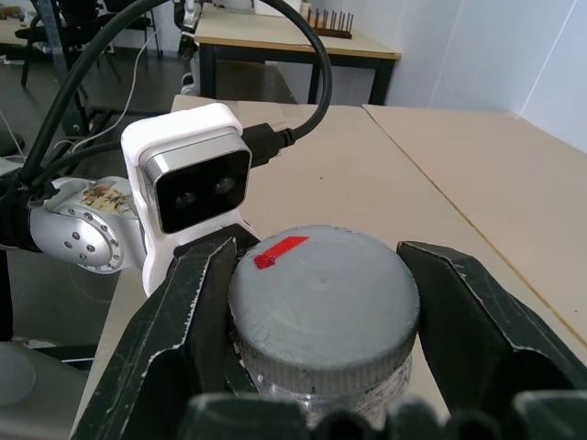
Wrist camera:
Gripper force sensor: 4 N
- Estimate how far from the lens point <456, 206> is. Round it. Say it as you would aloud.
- forty-eight centimetres
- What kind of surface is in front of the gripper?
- A light wooden tabletop
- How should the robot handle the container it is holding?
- Grip it firmly without crushing it, and keep it upright
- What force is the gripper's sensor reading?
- The gripper's force sensor reads 4 N.
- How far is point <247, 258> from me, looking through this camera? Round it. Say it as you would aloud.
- ten centimetres
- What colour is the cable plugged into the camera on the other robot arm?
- The cable is black.
